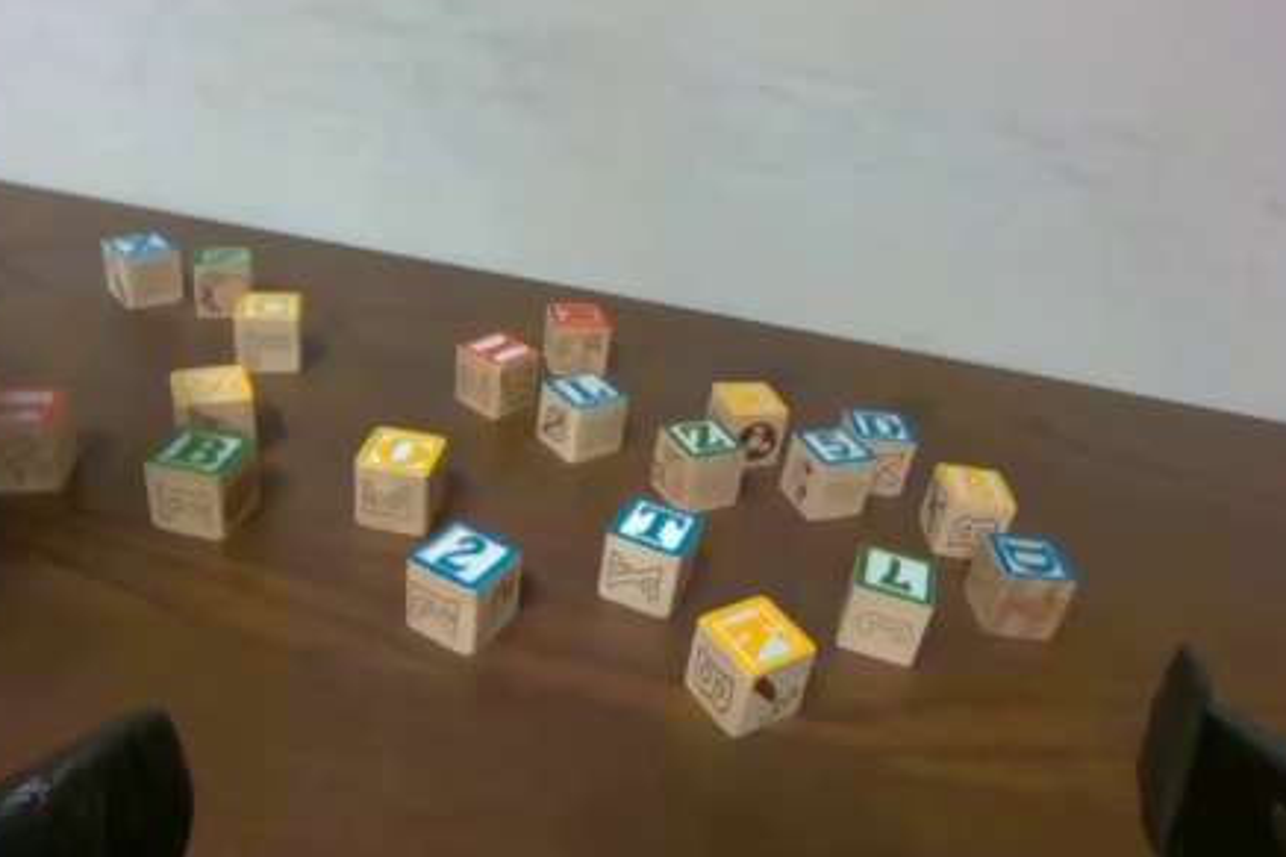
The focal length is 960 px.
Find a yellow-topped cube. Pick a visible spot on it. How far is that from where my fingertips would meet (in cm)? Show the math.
Where the fingertips would meet: pixel (654, 797), depth ~ 9.5 cm
Yellow-topped cube: pixel (401, 478), depth ~ 36.9 cm
Forward = object depth - fingertip depth = 36.9 - 9.5 = 27.4 cm
Right of the fingertips ~ -9.8 cm
Down from the fingertips ~ -2.3 cm
Distance = sqrt(forward**2 + right**2 + down**2) = sqrt(27.4**2 + (-9.8)**2 + (-2.3)**2) = 29.2 cm
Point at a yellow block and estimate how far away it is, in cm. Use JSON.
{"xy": [760, 637], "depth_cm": 31.3}
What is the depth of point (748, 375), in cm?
54.6
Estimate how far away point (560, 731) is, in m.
0.309
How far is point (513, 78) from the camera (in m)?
0.561
